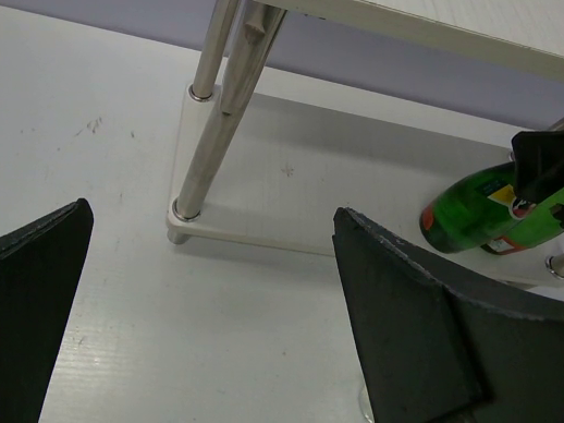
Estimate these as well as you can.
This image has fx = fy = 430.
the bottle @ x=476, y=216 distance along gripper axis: 15.1cm
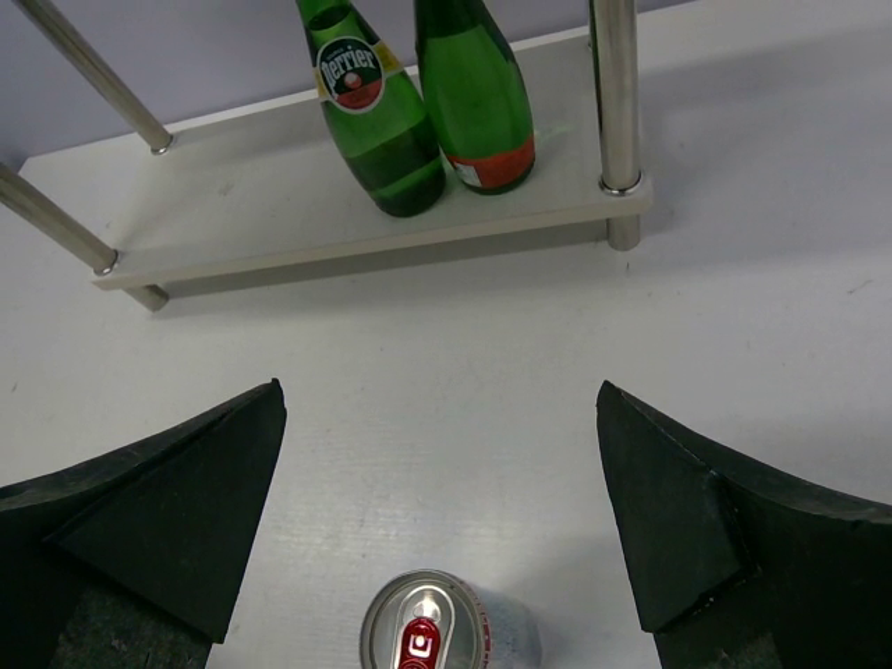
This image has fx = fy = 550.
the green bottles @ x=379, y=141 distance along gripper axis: 24.3cm
